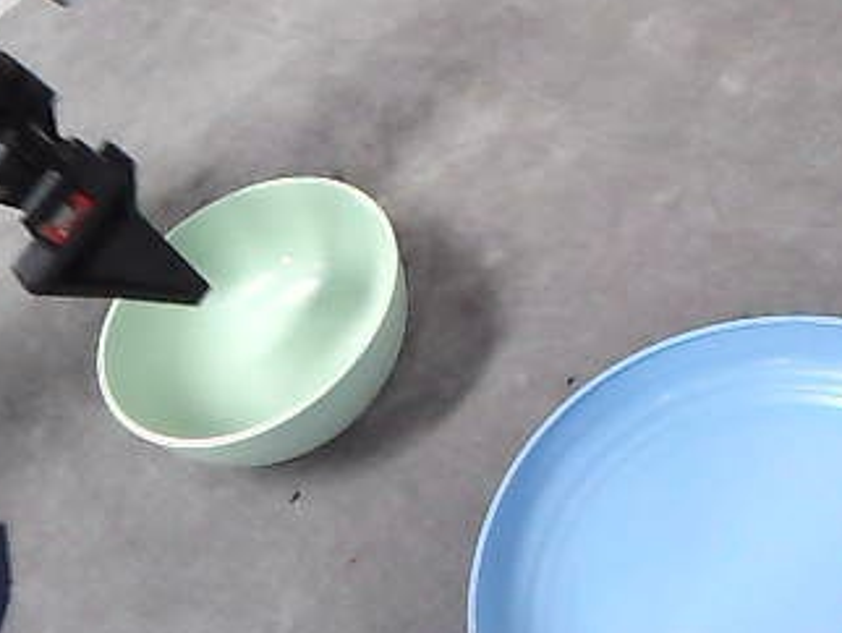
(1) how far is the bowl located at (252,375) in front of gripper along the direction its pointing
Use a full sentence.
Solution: Measured along the approach axis, the fingertips are short of the bowl located at (252,375) by 37.3 cm.
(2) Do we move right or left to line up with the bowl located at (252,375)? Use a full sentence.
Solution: In this image, the bowl located at (252,375) sits on the gripper's left.
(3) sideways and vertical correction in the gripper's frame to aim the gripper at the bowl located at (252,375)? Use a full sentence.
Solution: The alignment correction needed for the bowl located at (252,375) in the end effector's frame is 8.4 cm to the left and 16.6 cm down.
